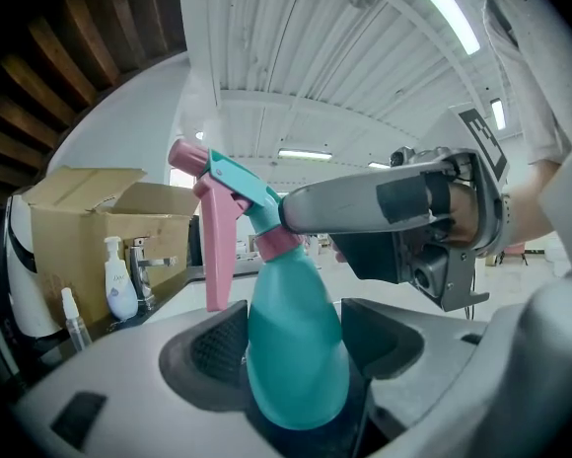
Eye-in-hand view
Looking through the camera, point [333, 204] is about 6.8 centimetres away.
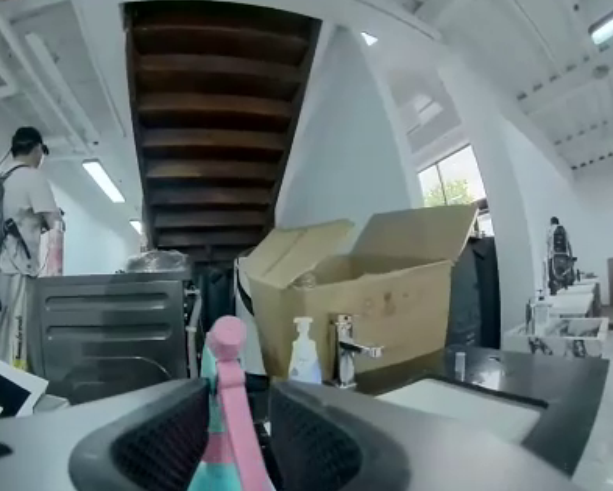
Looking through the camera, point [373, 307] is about 59.5 centimetres away.
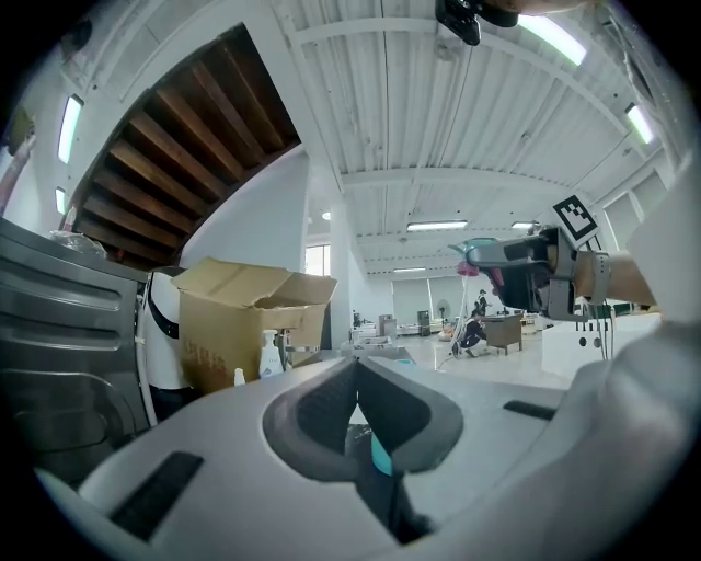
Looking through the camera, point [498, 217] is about 271.2 centimetres away.
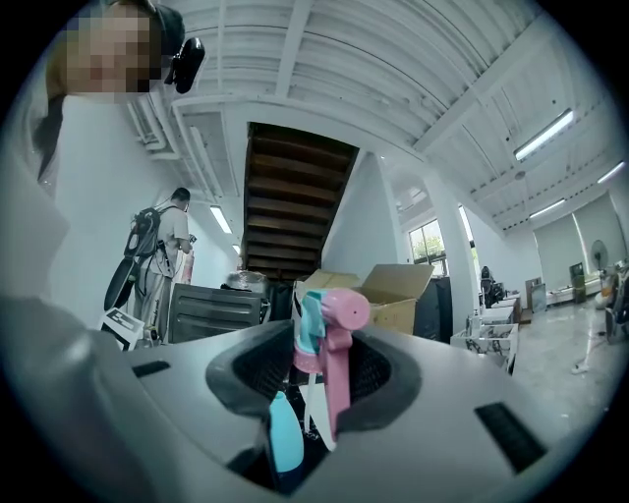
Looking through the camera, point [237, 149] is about 138.0 centimetres away.
